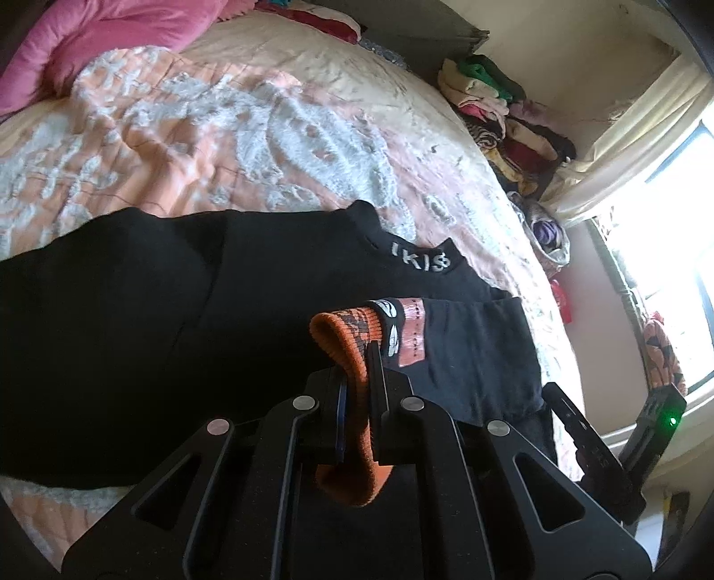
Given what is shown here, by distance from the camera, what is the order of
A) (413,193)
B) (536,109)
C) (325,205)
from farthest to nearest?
(536,109) > (413,193) > (325,205)

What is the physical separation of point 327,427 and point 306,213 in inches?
6.76

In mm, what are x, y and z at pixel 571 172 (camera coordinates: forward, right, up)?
(1298, 1429, 741)

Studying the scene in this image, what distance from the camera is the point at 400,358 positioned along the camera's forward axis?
17.9 cm

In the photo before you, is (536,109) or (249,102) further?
(536,109)

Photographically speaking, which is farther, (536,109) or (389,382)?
(536,109)

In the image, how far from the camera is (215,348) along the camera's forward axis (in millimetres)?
128

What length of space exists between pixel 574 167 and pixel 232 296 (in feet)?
6.823

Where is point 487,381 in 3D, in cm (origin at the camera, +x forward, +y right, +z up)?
(24.1, 13.1, -9.7)

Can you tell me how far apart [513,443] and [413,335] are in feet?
0.449

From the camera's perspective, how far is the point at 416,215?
1.114 ft

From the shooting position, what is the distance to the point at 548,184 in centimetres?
144.3

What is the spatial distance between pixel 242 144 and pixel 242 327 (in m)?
0.195

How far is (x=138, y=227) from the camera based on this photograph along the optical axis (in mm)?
116

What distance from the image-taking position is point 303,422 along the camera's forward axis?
0.070 meters

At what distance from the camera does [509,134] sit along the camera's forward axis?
1275 millimetres

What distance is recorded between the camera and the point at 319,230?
207 millimetres

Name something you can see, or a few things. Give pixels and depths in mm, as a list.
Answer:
- black sweater (134, 312): 105 mm
